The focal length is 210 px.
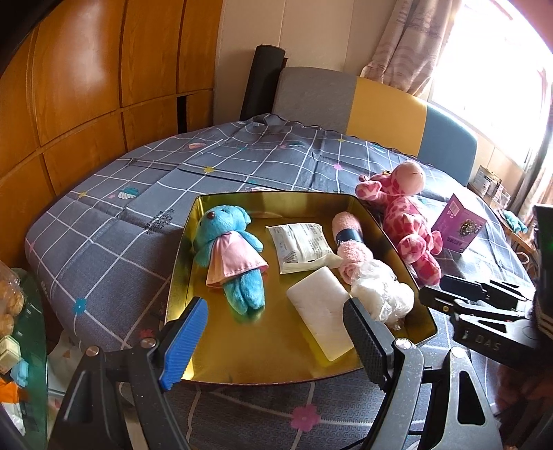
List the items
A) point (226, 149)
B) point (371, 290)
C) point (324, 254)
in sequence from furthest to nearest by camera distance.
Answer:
point (226, 149) > point (324, 254) > point (371, 290)

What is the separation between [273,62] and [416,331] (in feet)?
4.137

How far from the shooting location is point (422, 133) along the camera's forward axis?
747 mm

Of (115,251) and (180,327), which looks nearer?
(180,327)

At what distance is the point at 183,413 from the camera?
142mm

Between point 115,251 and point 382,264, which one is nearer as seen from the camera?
point 382,264

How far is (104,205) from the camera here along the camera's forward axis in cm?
35.9

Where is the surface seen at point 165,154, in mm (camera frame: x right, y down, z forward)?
(-341, -270, 559)

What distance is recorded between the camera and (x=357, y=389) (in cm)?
17.4

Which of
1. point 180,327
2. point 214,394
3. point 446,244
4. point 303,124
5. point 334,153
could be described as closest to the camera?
point 180,327

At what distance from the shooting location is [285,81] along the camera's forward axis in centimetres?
83.9

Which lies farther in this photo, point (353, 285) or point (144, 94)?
point (144, 94)

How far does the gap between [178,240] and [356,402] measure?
0.329m

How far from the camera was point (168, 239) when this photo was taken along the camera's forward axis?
1.024 ft

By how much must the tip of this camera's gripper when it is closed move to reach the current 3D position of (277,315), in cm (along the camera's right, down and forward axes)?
(0.3, 5.1, 10.5)

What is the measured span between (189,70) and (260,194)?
1.078 metres

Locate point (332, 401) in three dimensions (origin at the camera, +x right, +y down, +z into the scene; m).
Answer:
(0.058, 0.161, 0.165)

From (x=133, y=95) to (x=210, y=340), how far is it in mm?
967

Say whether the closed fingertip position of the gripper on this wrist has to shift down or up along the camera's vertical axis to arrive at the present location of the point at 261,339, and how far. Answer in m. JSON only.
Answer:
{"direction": "down", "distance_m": 0.071}

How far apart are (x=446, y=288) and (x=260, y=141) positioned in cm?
70.2

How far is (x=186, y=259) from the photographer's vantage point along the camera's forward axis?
10.10 inches

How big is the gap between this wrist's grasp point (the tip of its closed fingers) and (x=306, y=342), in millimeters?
117

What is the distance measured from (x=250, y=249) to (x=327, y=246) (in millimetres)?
102

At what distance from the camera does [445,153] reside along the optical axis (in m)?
0.741

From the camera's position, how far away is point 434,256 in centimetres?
35.2

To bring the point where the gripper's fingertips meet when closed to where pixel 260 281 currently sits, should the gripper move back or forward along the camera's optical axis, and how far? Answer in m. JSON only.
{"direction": "forward", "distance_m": 0.115}

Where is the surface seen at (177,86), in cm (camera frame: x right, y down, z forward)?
(-50.6, -80.7, 79.7)
